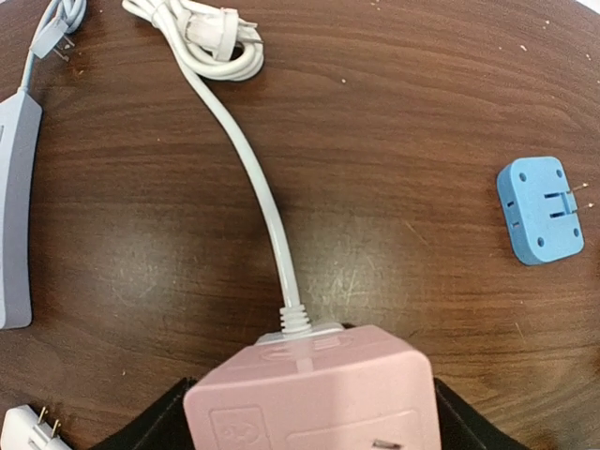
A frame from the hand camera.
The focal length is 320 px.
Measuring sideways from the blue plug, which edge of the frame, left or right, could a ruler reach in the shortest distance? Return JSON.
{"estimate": "right"}
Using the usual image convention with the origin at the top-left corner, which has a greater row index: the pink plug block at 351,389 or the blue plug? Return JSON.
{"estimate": "the pink plug block"}
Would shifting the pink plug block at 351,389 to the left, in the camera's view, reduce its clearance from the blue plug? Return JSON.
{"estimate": "no"}
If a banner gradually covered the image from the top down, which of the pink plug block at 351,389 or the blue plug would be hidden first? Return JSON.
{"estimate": "the blue plug"}
